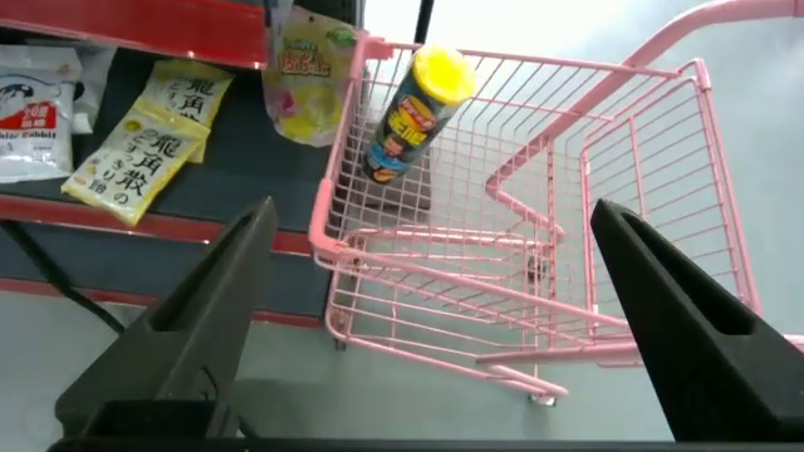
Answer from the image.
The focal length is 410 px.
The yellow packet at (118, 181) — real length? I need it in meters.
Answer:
Best guess, 0.184 meters.
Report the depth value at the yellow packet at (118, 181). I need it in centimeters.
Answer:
Its depth is about 60.9 centimeters.
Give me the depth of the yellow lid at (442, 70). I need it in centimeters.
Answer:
I'd say 41.4 centimeters.
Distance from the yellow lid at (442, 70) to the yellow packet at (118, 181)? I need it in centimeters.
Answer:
That's roughly 50.6 centimeters.
